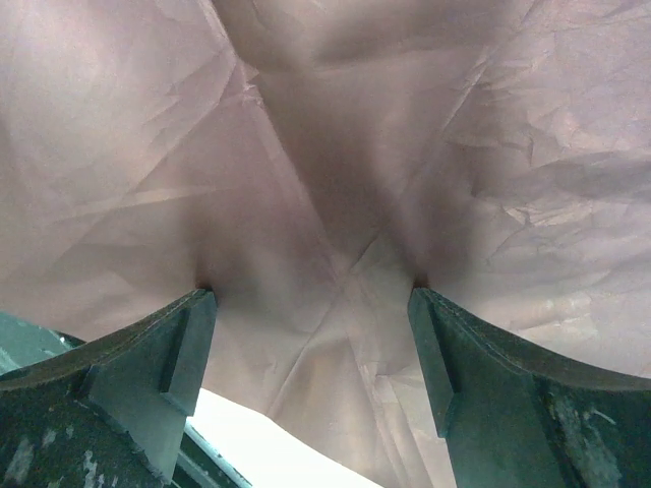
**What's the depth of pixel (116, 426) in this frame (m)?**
0.081m

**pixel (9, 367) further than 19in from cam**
no

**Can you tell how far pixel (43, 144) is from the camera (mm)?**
134mm

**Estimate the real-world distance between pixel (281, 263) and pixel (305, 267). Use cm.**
0.9cm

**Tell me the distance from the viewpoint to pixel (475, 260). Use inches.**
5.4in

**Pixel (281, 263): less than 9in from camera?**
yes

